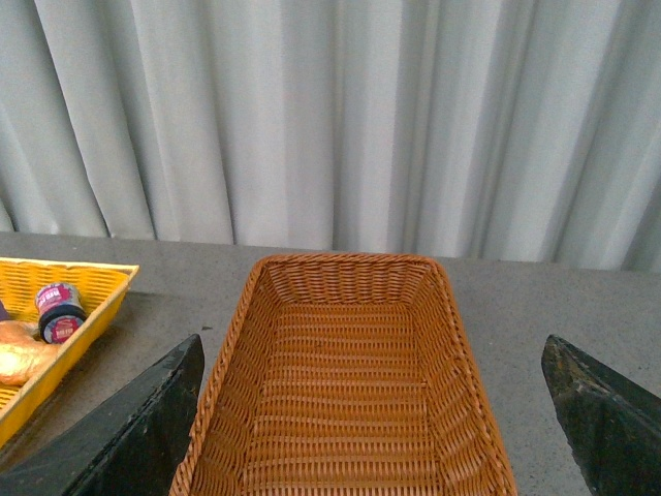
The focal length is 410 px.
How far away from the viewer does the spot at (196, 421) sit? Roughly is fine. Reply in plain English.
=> Roughly 33 cm from the viewpoint.
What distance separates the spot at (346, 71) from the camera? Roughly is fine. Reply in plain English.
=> It's about 57 cm away.
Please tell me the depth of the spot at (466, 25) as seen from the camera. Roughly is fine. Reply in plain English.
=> Approximately 53 cm.
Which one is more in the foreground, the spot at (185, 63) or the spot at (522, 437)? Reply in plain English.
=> The spot at (522, 437) is in front.
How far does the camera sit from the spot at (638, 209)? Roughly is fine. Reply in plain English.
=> Somewhere near 60 cm.
